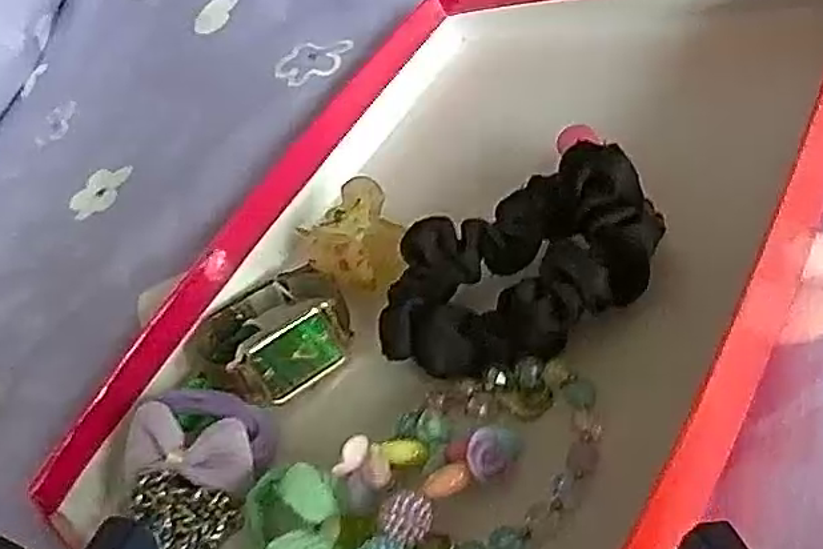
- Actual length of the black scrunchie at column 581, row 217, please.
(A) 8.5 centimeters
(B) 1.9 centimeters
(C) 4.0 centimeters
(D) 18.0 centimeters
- A
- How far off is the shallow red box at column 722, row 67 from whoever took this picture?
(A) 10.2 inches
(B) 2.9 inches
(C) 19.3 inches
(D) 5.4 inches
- A
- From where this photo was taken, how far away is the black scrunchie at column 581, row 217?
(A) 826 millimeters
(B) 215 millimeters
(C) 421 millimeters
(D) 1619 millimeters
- B
